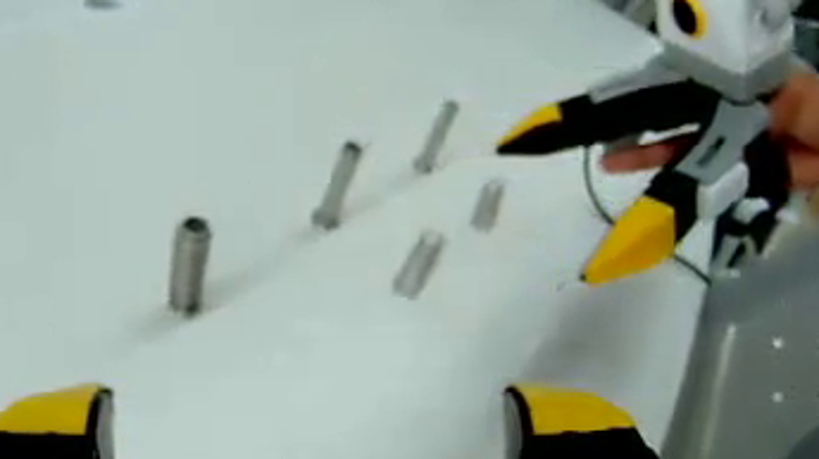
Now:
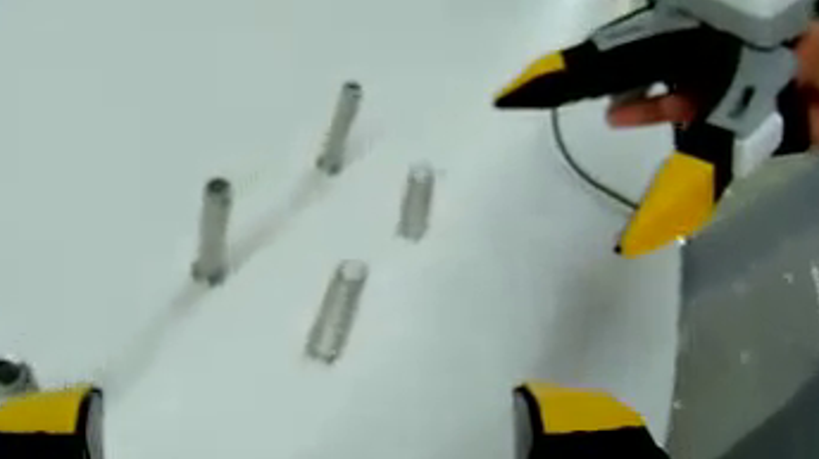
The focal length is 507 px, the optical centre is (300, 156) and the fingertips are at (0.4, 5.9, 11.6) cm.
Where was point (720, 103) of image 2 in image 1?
[691, 152]
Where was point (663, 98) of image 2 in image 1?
[651, 146]
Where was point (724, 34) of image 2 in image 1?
[706, 88]
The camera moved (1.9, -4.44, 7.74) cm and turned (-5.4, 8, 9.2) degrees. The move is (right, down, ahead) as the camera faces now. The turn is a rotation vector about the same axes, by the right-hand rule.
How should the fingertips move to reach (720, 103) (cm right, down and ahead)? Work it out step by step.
In image 1: (691, 152)
Lens distortion: too large to triangulate
Depth by eye ≈ 16.2 cm
Right of the camera ≈ 18.1 cm
Down from the camera ≈ -2.3 cm
Offset = (right, down, depth) - fingertips = (18.1, -2.3, 16.2) - (0.4, 5.9, 11.6) = (17.7, -8.2, 4.6) cm
Is that point where the fingertips would close? no
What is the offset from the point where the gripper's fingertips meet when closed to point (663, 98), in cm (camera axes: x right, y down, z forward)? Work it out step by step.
In image 1: (651, 146)
Lens distortion: too large to triangulate
Depth by eye ≈ 22.6 cm
Right of the camera ≈ 20.0 cm
Down from the camera ≈ -3.2 cm
Offset = (right, down, depth) - fingertips = (20.0, -3.2, 22.6) - (0.4, 5.9, 11.6) = (19.6, -9.1, 11.0) cm
Is that point where the fingertips would close? no
